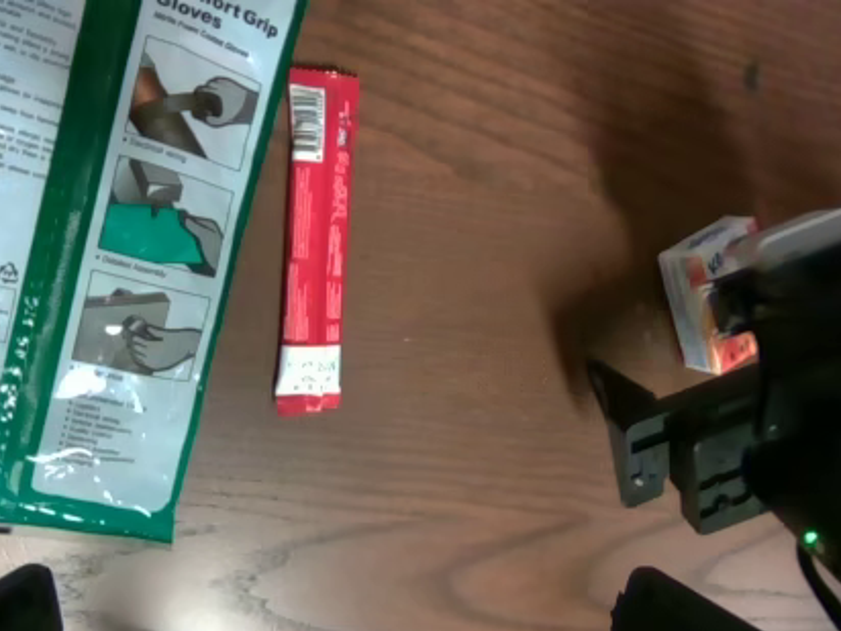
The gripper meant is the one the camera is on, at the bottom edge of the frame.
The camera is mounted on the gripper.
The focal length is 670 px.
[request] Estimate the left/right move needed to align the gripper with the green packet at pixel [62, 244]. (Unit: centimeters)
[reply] Looks like 10.8 cm left.
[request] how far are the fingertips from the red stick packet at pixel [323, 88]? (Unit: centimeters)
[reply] Roughly 25.3 cm.
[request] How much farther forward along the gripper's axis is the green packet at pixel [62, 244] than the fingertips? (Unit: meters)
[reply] Around 0.189 m forward.
